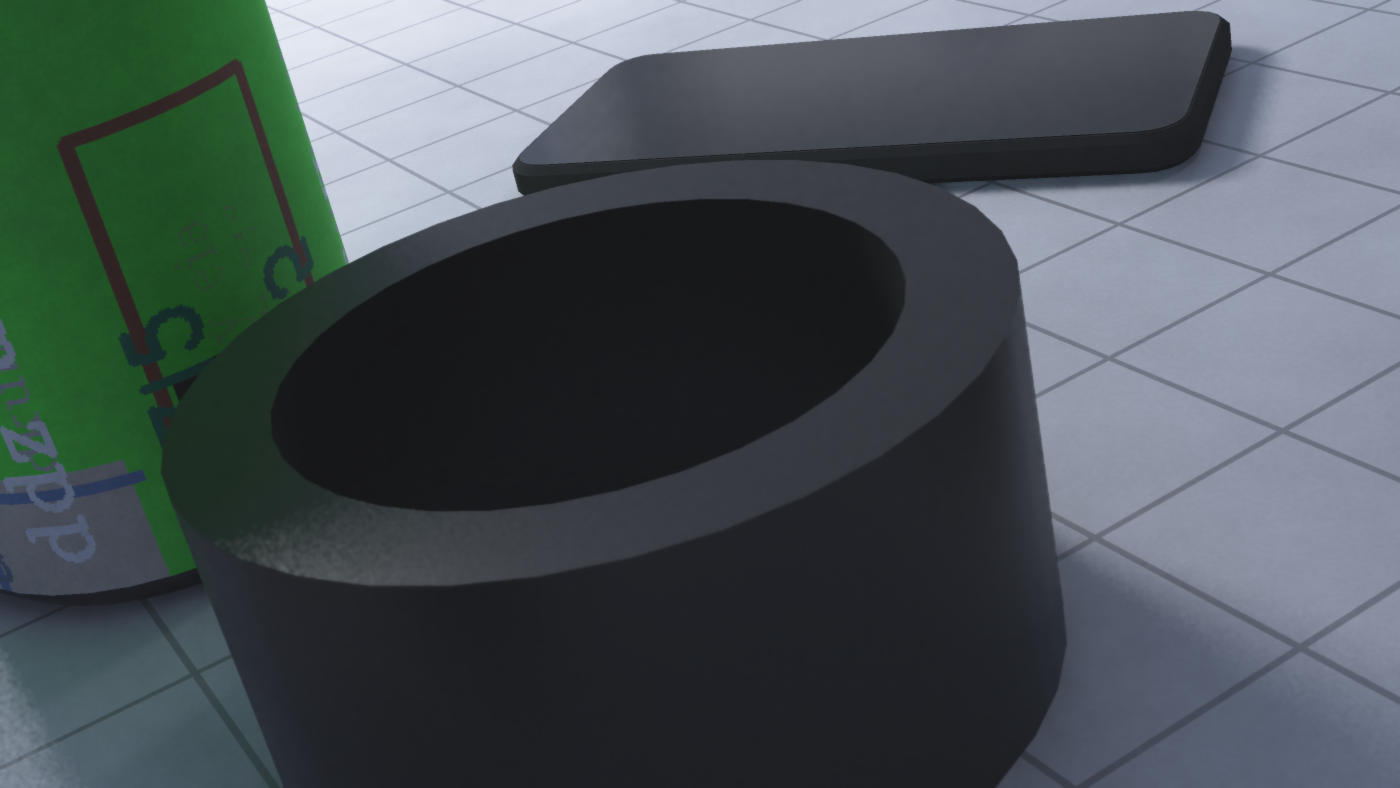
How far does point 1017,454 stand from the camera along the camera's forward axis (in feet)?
0.659

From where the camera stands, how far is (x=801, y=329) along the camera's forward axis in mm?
250

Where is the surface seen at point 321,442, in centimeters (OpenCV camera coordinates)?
(-4.8, 0.6, 23.2)

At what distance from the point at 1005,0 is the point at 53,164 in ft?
0.882

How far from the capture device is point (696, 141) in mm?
384

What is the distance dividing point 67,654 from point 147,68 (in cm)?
8.7

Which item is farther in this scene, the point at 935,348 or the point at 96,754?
the point at 96,754

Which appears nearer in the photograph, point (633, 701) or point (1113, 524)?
point (633, 701)

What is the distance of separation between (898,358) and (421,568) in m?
0.055

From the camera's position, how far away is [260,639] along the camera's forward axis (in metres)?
0.194

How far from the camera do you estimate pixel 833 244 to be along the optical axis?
0.237 metres

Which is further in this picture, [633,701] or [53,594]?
[53,594]

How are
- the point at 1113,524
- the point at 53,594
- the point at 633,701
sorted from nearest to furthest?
the point at 633,701 < the point at 1113,524 < the point at 53,594

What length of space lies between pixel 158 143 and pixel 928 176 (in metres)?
0.159

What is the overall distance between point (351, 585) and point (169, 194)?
0.098m

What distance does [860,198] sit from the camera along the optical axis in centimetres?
23.6

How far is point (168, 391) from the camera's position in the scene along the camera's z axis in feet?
0.865

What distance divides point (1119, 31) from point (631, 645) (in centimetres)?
25.5

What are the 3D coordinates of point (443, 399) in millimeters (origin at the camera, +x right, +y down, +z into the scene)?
(-35, 1, 253)

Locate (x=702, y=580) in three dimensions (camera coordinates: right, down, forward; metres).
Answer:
(0.000, 0.018, 0.175)

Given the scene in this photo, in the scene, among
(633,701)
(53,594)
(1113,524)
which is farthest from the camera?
(53,594)

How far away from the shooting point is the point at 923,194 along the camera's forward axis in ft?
0.765

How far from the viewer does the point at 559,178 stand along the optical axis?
1.274 ft
